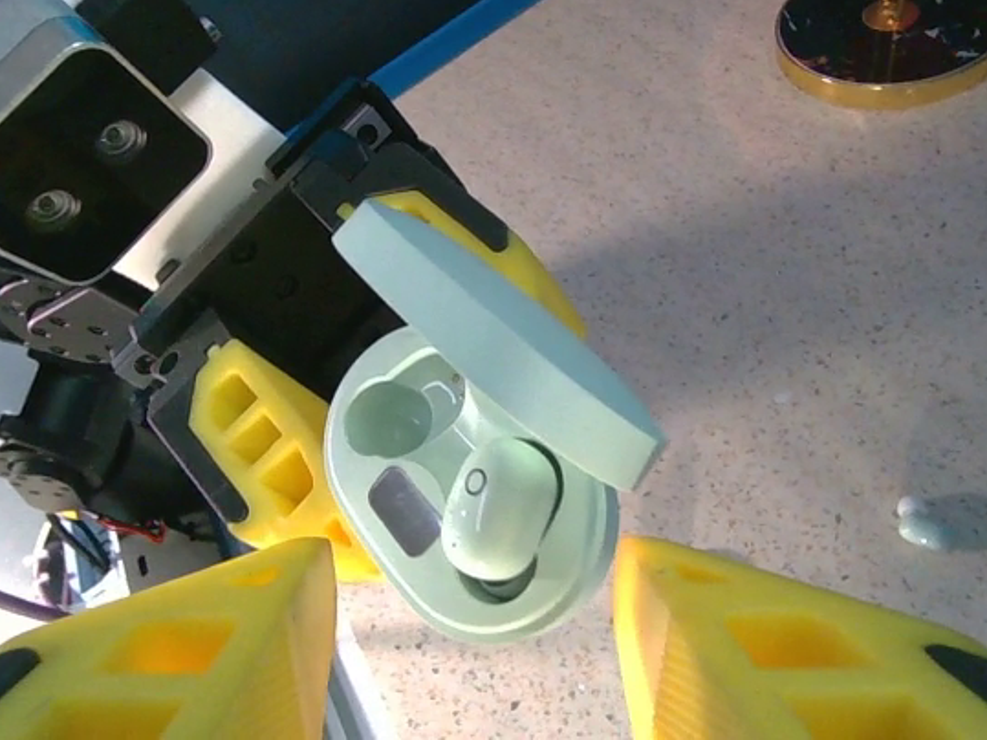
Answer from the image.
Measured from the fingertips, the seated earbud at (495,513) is 0.5 inches away.
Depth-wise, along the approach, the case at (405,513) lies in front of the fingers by 0.9 inches.
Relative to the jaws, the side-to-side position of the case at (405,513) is 0.4 inches to the left.
